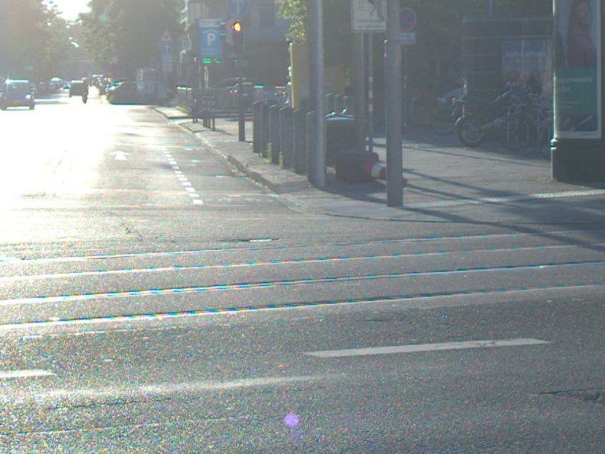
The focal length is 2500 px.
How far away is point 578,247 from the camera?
2088cm

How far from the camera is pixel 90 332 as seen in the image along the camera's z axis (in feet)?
46.7

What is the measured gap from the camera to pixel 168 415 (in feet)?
36.3

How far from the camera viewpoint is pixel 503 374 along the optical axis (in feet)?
40.9

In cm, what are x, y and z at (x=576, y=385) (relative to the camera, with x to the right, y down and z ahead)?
(132, 75, 1217)

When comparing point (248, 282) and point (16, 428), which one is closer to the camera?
point (16, 428)

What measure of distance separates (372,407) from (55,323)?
404 centimetres

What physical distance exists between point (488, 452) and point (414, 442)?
14.3 inches

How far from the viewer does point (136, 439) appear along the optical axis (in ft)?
34.3

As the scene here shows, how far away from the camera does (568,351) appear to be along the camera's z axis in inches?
531

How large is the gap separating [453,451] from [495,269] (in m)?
8.63

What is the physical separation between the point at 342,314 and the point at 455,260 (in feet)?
15.0

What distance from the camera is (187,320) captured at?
1497cm

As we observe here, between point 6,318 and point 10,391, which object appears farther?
point 6,318

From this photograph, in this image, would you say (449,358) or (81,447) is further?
(449,358)

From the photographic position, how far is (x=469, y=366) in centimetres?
1284

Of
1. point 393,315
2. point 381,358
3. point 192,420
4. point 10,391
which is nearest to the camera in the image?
point 192,420

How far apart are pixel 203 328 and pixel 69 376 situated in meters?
2.34

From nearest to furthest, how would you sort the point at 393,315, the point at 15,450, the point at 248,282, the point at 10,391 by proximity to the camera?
the point at 15,450, the point at 10,391, the point at 393,315, the point at 248,282

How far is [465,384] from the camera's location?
12.2 m

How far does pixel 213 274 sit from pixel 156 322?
134 inches

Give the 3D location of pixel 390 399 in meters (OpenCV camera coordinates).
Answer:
(0.40, 0.79, 11.64)

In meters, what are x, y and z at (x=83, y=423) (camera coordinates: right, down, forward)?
(-0.94, 0.84, 10.72)
